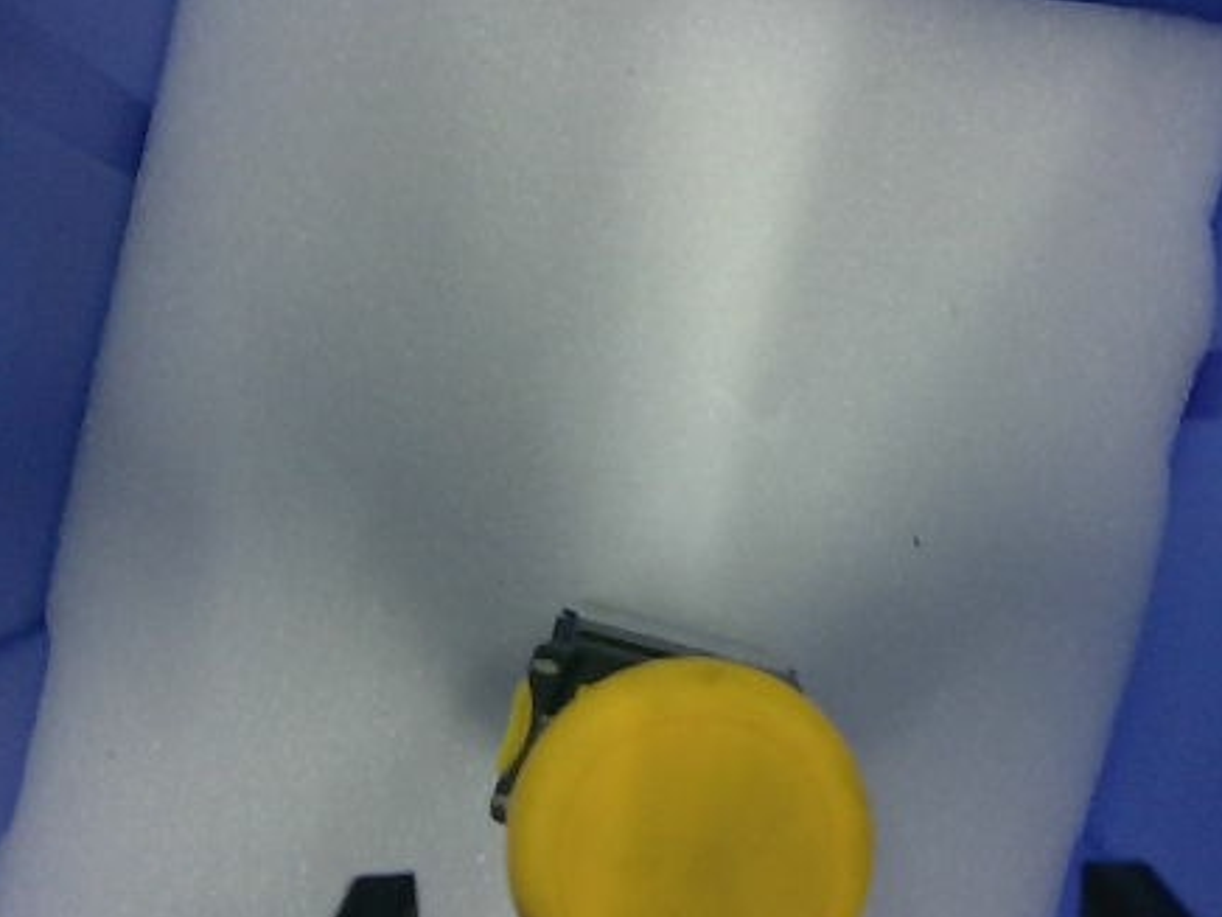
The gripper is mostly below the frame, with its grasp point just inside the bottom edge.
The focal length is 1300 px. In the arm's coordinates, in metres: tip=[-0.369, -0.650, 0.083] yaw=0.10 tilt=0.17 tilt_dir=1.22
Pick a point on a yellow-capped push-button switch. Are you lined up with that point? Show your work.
Yellow-capped push-button switch: pixel (688, 834)
Spot straight below the gripper: (743, 915)
Offset right in the picture ≈ -0.008 m
Offset up in the picture ≈ 0.017 m
Picture right, in the arm's axes = (cos(yaw), sin(yaw)) = (cos(0.10), sin(0.10)) = (0.995, 0.100)
Picture up, in the arm's axes = (-sin(yaw), cos(yaw)) = (-0.100, 0.995)
Move = offset right × picture right + offset up × picture up = -0.008 × (0.995, 0.100) + 0.017 × (-0.100, 0.995) = (-0.010, 0.016) m
Goal = tip + move = (-0.369, -0.650) + (-0.010, 0.016) = (-0.379, -0.634) m
Distance to move = √((-0.010)² + 0.016²) = 0.019 m
Lined up (within 0.02 m)? 0.019 < 0.02, so yes
